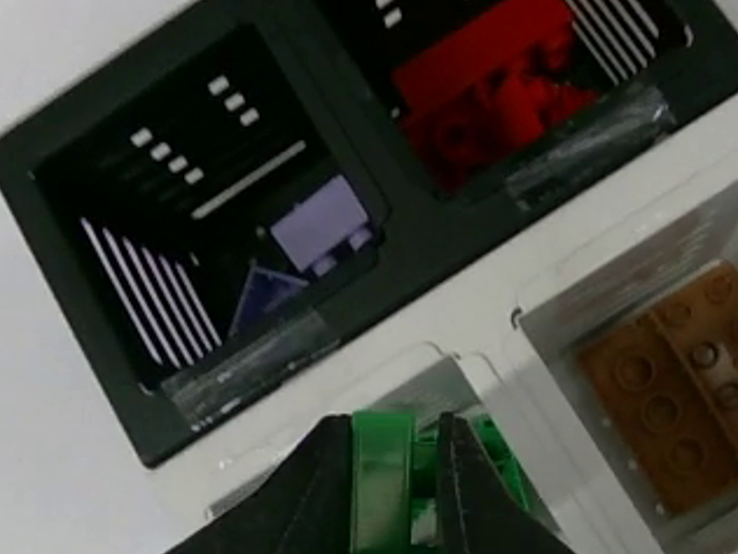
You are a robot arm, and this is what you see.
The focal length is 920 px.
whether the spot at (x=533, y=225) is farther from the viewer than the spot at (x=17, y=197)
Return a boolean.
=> false
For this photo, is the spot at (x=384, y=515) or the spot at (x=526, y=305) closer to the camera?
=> spot at (x=384, y=515)
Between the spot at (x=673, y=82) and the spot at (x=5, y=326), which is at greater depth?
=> spot at (x=5, y=326)
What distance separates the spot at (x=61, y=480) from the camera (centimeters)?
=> 38.5
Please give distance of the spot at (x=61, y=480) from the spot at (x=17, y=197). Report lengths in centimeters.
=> 16.2
